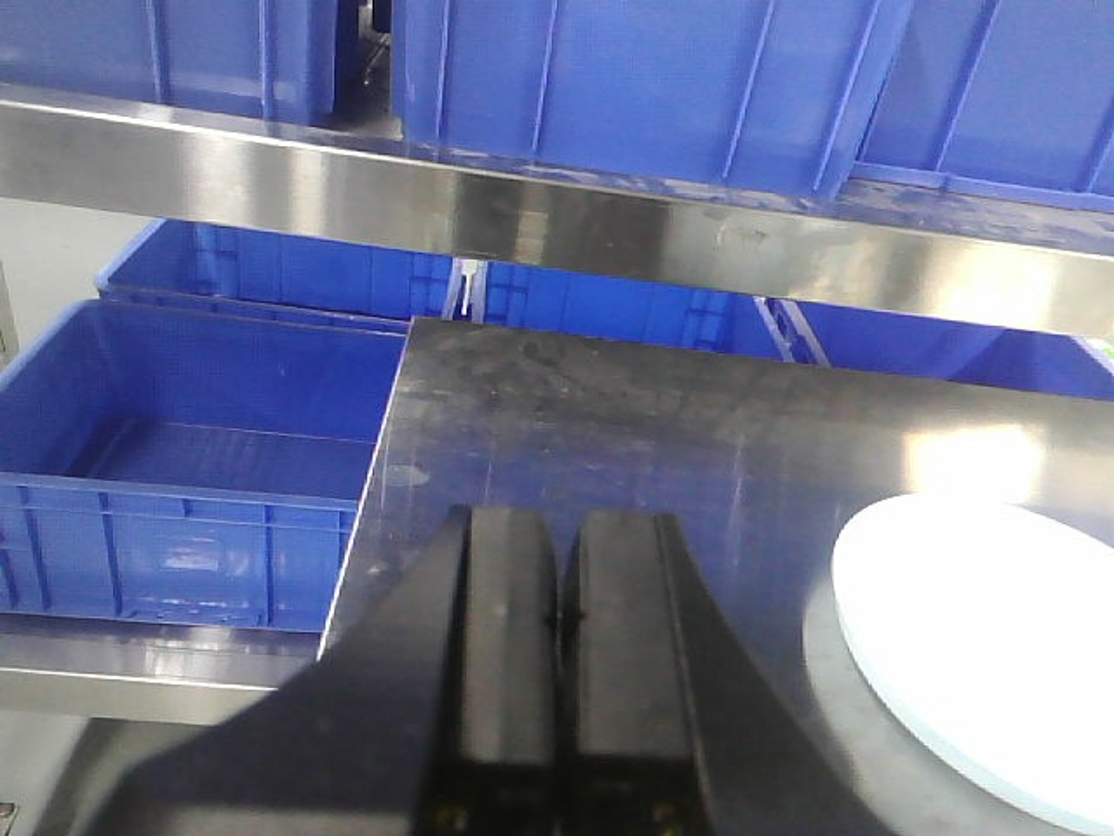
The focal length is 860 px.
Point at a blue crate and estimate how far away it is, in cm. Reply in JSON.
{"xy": [752, 94], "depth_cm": 57.0}
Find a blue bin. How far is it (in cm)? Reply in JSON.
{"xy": [272, 60], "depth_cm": 55.1}
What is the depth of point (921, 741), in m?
0.34
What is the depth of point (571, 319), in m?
1.15
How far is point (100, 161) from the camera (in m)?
0.52
